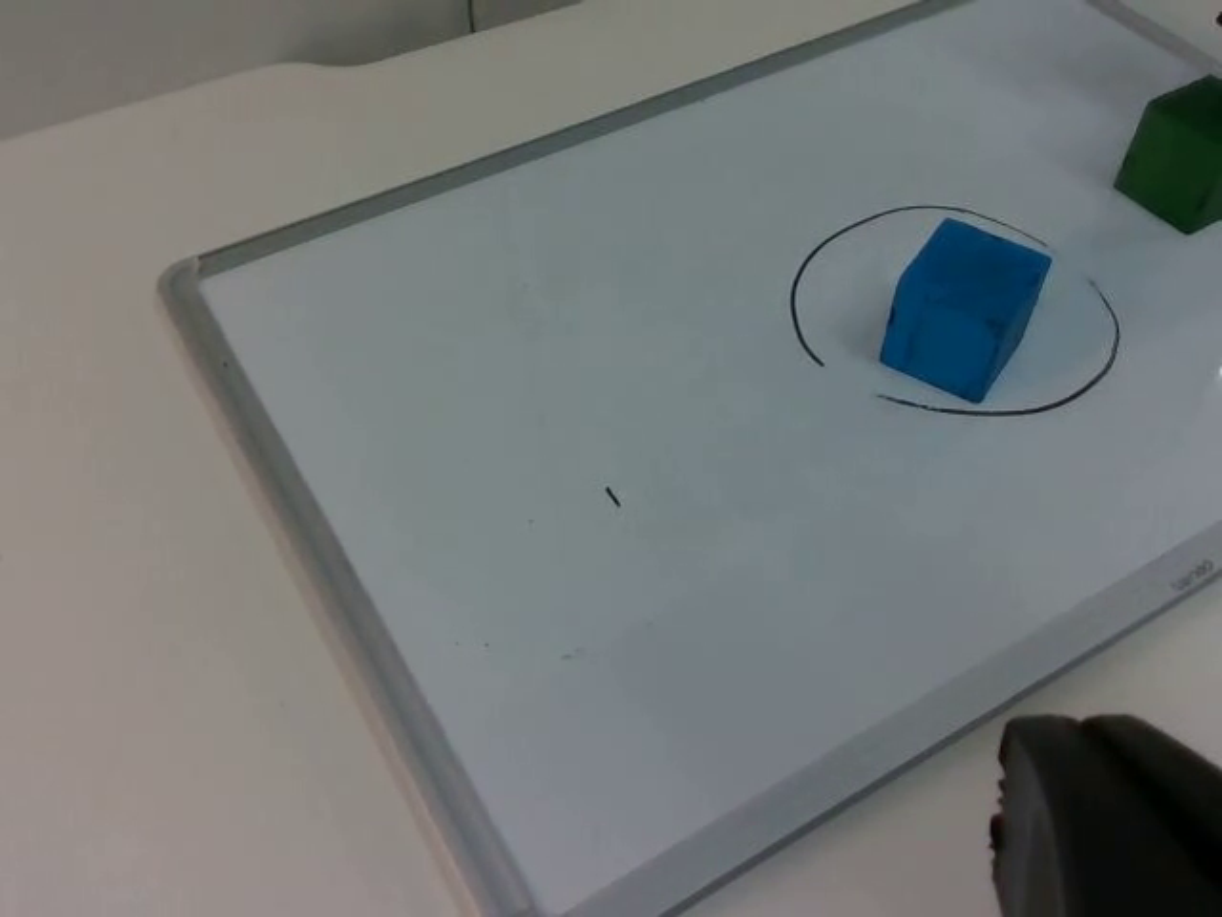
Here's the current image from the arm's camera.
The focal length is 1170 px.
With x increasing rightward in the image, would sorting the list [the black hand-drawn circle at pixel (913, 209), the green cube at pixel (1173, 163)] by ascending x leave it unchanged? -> yes
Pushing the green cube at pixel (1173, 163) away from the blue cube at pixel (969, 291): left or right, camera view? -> right
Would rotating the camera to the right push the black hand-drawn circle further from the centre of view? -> no
